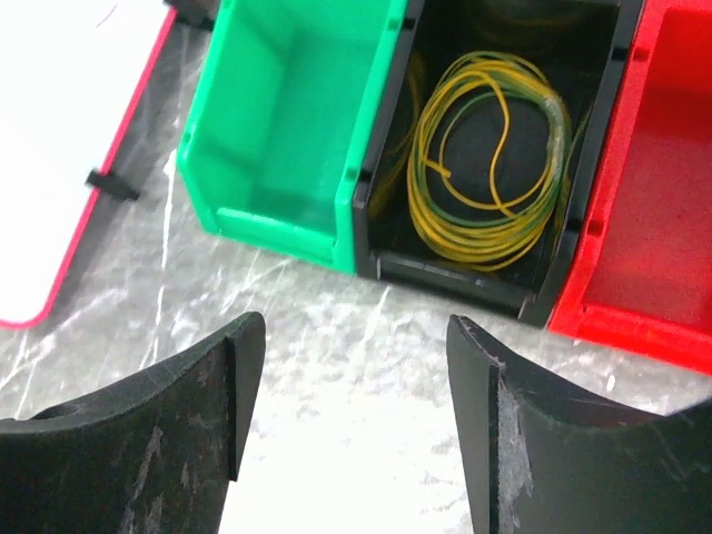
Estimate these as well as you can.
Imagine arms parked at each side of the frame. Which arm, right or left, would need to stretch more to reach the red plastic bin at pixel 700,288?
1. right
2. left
2
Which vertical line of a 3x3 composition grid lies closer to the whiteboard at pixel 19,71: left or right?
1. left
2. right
1
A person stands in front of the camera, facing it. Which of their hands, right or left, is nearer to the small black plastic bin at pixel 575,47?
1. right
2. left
2
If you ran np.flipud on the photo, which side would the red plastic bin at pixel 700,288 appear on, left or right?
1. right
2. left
1
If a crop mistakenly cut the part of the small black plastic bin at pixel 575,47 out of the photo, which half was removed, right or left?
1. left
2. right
2
